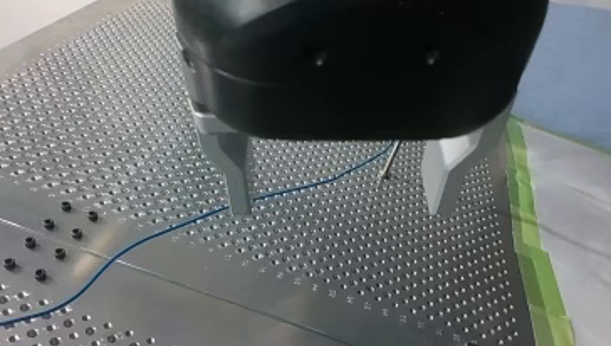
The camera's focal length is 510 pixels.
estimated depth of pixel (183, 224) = 0.548 m
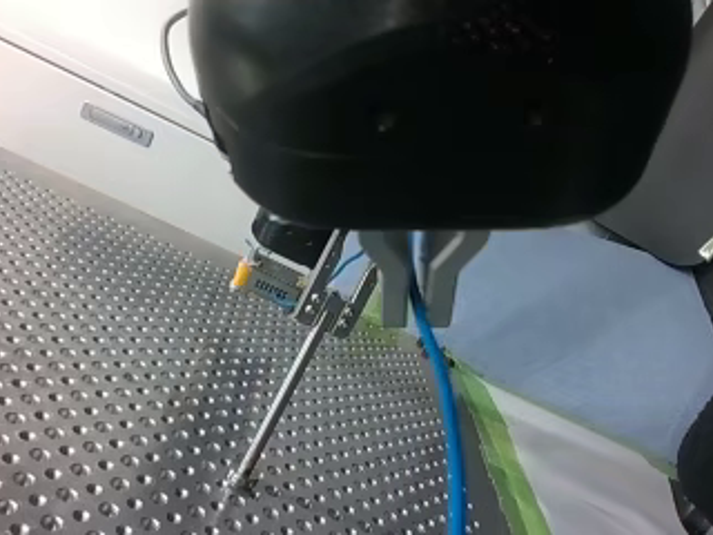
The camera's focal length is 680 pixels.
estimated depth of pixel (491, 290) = 1.091 m
